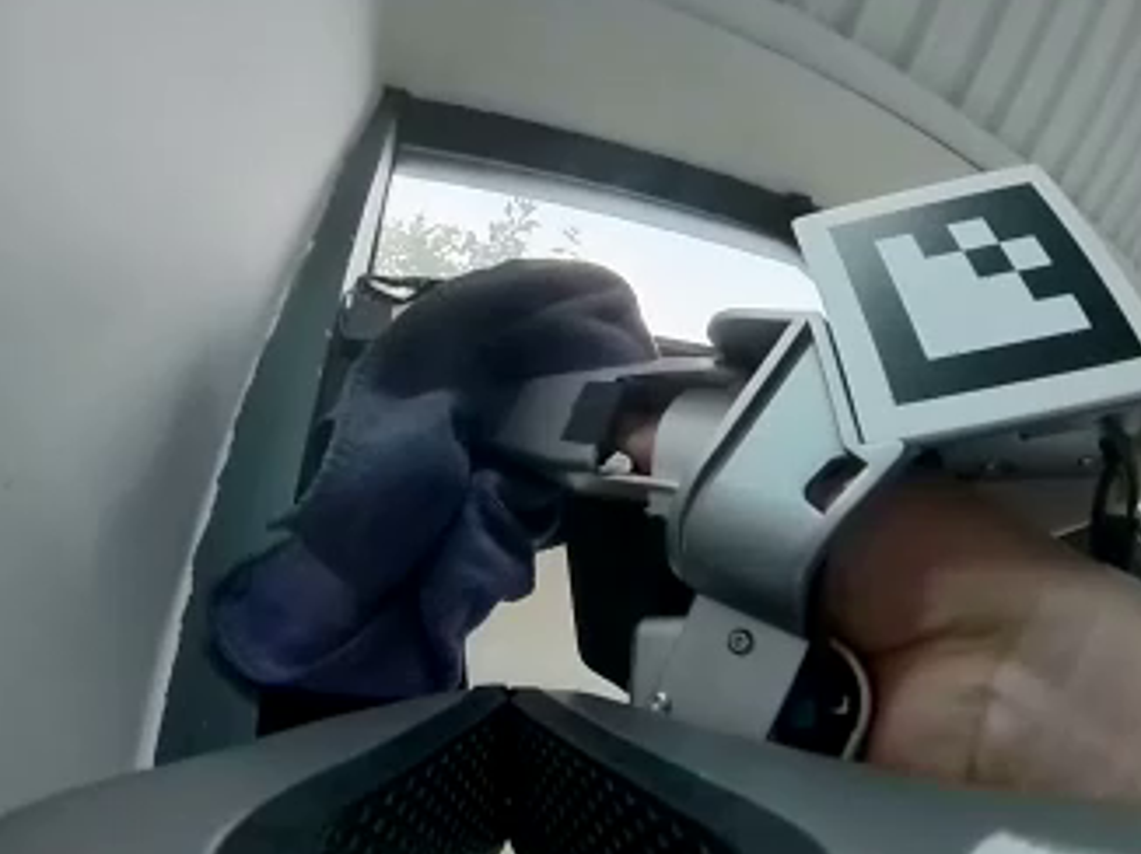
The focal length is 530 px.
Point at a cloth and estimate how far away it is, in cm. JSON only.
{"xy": [407, 540], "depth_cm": 15.5}
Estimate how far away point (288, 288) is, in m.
0.310
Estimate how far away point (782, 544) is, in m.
0.090
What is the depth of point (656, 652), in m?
0.121
